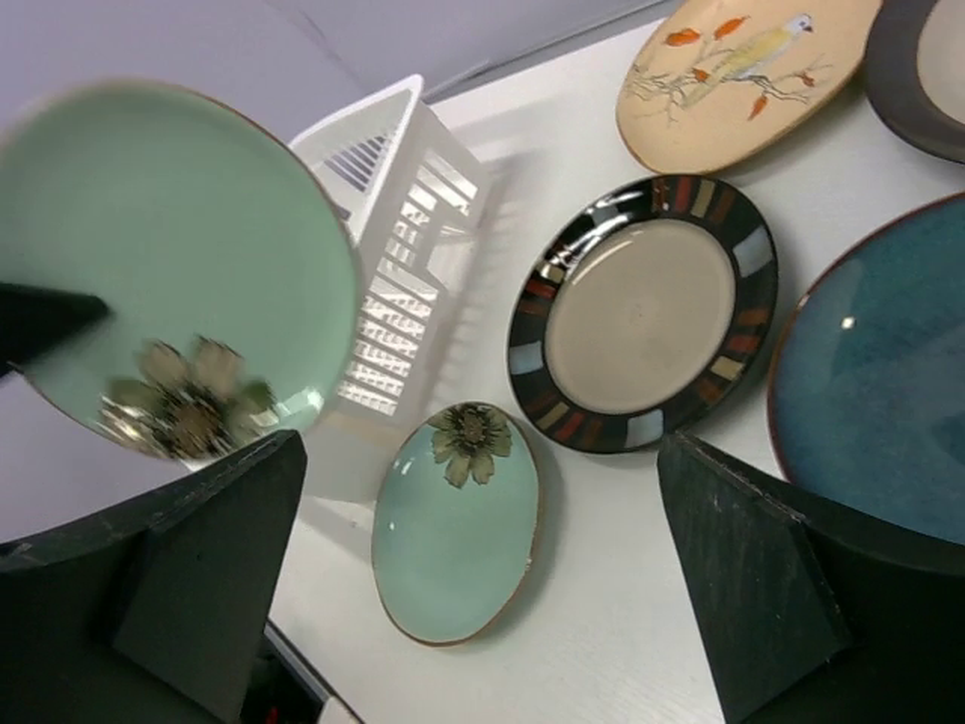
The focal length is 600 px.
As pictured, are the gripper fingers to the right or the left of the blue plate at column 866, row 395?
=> Left.
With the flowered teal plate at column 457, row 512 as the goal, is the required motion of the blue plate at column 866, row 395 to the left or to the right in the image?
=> Left.
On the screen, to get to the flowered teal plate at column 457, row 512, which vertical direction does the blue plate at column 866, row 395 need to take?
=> Down.
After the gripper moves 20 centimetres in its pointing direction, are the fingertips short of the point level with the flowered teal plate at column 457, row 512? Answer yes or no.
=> No.
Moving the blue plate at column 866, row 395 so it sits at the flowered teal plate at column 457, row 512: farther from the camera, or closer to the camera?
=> Farther.
